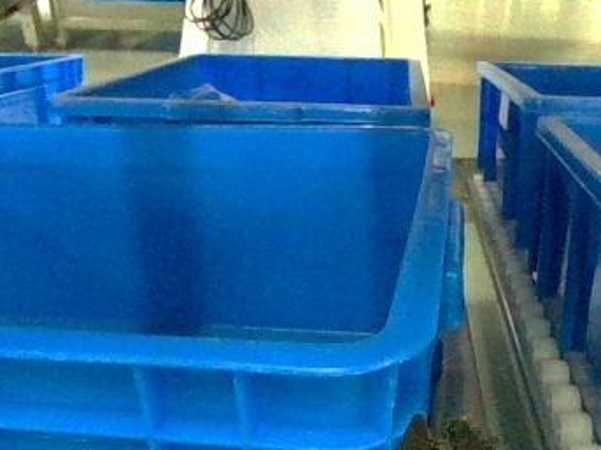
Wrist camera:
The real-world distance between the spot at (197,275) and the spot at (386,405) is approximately thirty-seven centimetres.
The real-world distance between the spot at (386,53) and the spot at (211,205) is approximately ninety-five centimetres.
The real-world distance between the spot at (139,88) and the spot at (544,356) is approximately fifty-five centimetres.
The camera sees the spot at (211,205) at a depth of fifty-three centimetres.
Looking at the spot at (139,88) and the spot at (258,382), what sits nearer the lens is the spot at (258,382).
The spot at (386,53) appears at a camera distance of one hundred thirty-nine centimetres.
